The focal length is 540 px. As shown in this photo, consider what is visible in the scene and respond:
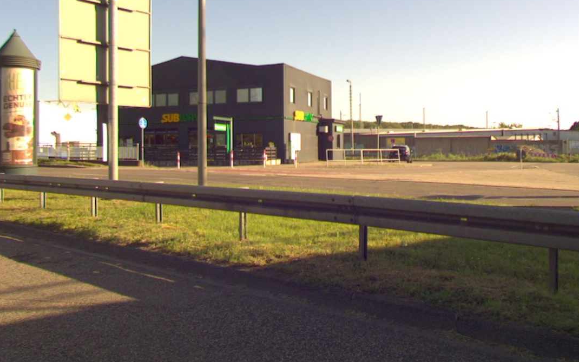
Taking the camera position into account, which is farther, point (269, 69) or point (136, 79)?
point (269, 69)

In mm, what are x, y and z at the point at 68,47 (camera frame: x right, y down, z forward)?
(-5234, -3093, 12941)

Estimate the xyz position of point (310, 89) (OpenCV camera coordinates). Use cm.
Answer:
(182, -750, 4502)

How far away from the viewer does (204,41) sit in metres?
11.4

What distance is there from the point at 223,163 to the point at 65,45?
26.1 m

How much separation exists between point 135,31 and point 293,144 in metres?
26.2

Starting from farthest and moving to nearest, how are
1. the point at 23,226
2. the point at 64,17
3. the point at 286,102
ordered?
the point at 286,102 → the point at 64,17 → the point at 23,226

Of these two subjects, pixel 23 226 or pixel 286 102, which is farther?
pixel 286 102

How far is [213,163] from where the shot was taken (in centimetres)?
3938

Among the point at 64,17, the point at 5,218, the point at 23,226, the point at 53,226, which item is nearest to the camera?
the point at 53,226

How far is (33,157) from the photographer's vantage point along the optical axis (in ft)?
67.0

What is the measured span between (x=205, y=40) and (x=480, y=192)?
30.5 feet

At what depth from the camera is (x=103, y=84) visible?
13.6 meters

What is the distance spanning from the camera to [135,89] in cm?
1434

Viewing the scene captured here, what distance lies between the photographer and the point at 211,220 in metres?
9.65

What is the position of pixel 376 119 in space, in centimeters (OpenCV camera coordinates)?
(584, -397, 3574)

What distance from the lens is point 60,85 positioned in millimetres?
12903

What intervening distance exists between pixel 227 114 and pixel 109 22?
28578mm

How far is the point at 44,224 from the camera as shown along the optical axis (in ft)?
30.8

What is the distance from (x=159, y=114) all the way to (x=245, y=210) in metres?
39.7

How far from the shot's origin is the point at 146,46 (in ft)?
47.8

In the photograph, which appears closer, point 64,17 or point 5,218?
point 5,218

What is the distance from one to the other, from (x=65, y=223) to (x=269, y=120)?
3163 centimetres
